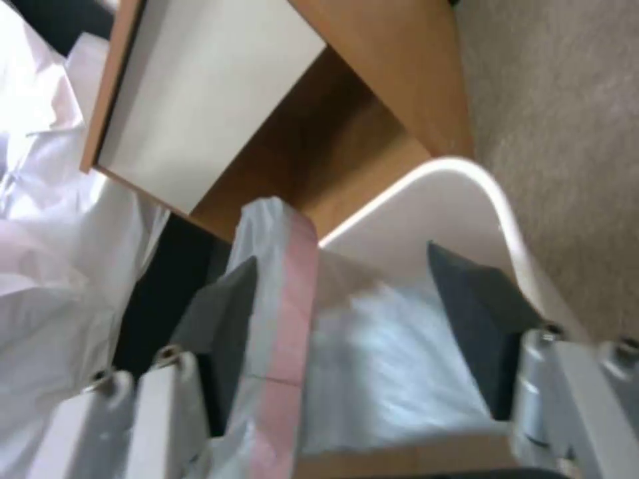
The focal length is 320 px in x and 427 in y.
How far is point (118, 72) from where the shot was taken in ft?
1.113

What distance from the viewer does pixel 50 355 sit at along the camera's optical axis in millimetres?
417

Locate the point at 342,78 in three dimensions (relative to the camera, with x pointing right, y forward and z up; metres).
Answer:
(0.049, 0.687, 0.260)

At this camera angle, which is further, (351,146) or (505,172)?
(351,146)

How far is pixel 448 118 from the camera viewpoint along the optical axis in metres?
0.449

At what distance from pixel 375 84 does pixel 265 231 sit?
0.211m

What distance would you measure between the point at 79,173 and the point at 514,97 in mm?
695

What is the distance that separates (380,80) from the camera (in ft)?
1.146

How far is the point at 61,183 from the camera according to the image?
0.525 m

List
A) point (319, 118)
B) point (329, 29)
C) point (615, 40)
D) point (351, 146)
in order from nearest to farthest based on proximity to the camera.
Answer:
1. point (329, 29)
2. point (615, 40)
3. point (351, 146)
4. point (319, 118)

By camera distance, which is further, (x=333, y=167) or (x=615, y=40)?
(x=333, y=167)

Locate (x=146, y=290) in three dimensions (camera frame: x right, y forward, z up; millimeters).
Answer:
(-306, 564, -66)

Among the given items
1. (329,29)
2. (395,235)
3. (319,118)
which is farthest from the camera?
(319,118)

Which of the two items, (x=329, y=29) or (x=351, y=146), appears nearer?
(x=329, y=29)

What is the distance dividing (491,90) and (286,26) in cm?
34.0

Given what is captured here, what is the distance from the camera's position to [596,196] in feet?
1.142

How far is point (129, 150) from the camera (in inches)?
17.71

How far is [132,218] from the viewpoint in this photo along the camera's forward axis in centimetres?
56.8

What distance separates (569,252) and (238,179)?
541 mm

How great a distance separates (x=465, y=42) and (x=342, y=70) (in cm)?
24.5

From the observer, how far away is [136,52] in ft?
1.101

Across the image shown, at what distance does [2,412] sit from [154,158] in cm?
29.4

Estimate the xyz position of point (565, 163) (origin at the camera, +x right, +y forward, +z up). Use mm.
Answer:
(295, 380, 69)
